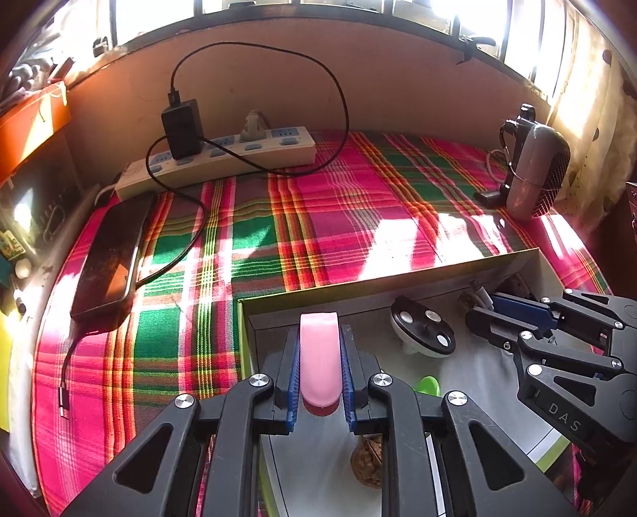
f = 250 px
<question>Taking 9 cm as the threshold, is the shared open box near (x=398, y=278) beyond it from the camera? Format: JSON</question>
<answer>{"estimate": true}</answer>
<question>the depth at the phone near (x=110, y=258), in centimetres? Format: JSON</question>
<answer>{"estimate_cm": 15.9}</answer>
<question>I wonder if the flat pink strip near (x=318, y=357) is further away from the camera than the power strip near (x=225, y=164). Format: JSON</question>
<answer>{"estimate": false}</answer>
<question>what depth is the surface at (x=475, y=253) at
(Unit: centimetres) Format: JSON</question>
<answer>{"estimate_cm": 19.3}</answer>
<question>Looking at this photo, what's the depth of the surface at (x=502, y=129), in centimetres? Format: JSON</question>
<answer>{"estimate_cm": 22.6}</answer>
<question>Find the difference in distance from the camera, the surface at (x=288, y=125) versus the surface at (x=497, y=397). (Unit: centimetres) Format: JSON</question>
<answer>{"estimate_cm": 21.9}</answer>
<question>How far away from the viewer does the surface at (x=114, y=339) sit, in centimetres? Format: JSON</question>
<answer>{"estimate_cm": 12.7}</answer>
